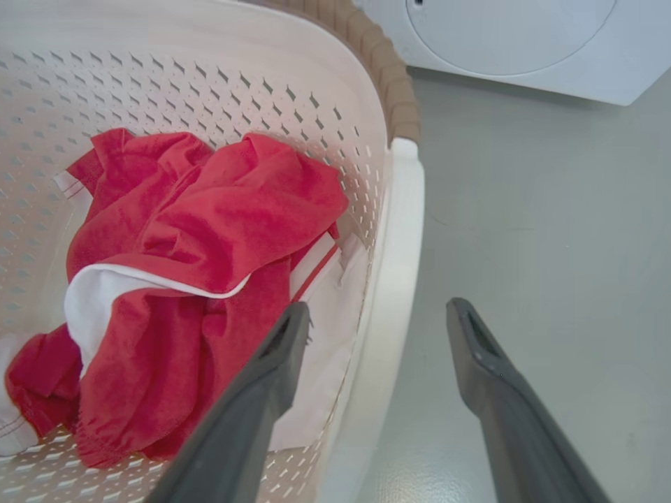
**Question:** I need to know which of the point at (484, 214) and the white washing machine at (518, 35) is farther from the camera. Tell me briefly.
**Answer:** The point at (484, 214) is farther.

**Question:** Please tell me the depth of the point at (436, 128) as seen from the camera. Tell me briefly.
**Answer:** Estimated at 24.6 centimeters.

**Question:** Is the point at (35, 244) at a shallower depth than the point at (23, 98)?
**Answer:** No

